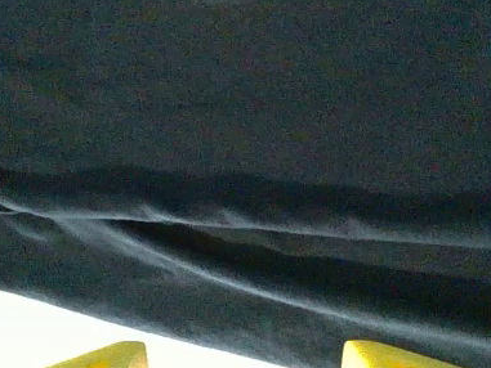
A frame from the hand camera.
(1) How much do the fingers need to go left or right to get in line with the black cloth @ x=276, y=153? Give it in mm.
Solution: Just about 17 mm to the right.
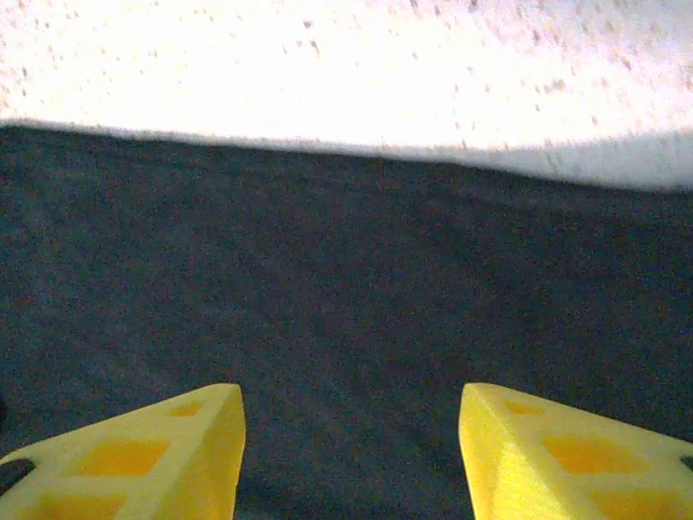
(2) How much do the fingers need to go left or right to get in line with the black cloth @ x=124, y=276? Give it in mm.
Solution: Just about 118 mm to the left.
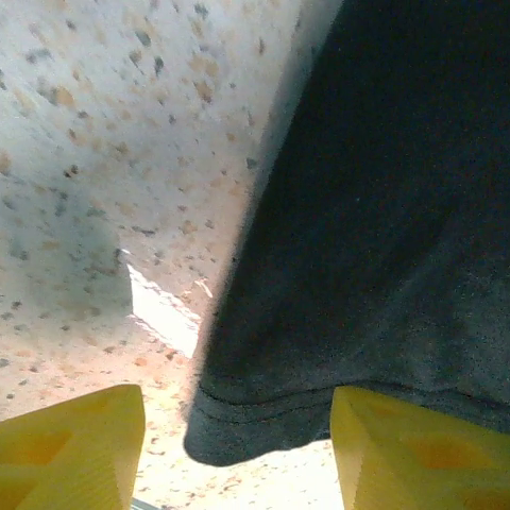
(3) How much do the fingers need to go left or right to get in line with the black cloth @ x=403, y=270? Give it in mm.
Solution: Just about 47 mm to the right.
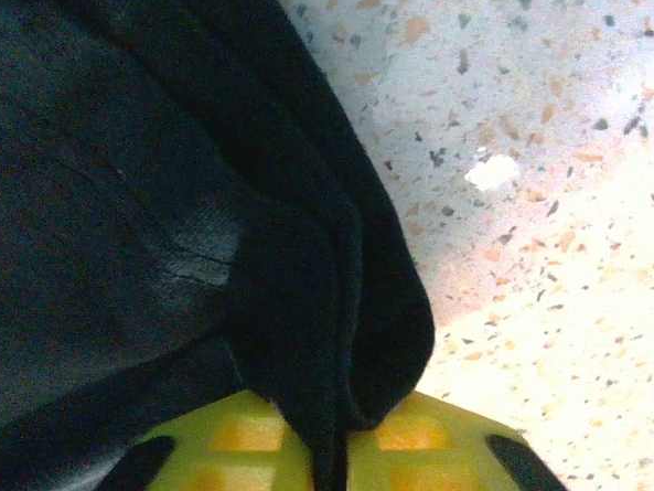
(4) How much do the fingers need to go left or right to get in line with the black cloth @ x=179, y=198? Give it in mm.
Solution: Just about 27 mm to the left.
